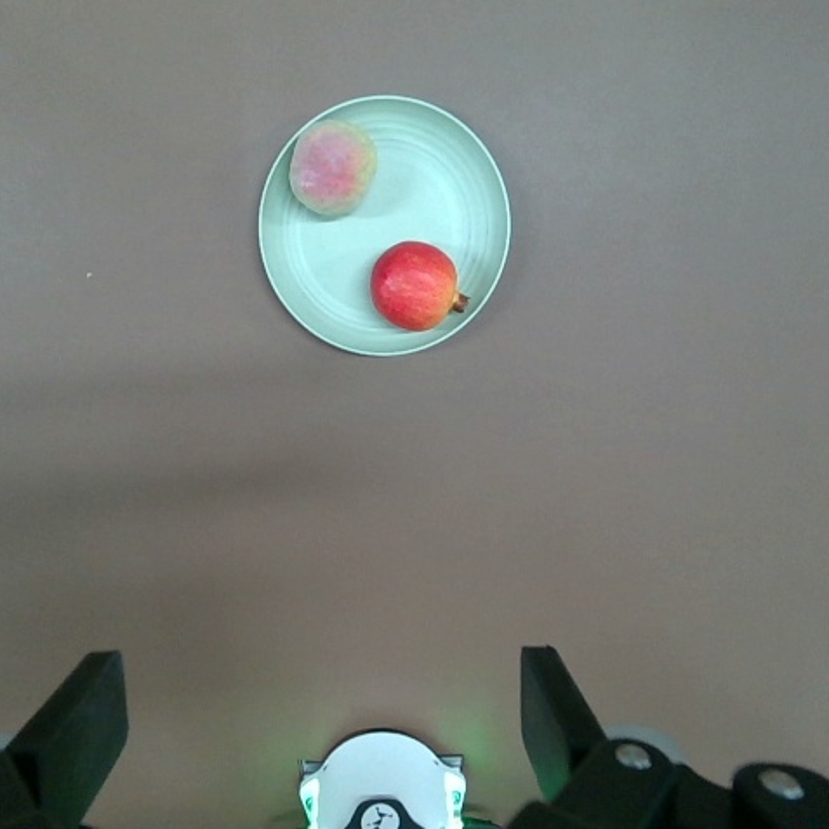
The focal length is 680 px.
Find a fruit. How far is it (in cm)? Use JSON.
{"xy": [416, 294], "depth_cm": 56.3}
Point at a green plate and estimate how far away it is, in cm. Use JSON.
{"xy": [438, 190], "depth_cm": 60.4}
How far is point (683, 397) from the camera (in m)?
0.654
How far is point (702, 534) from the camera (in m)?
0.689
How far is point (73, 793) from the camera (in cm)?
12.3
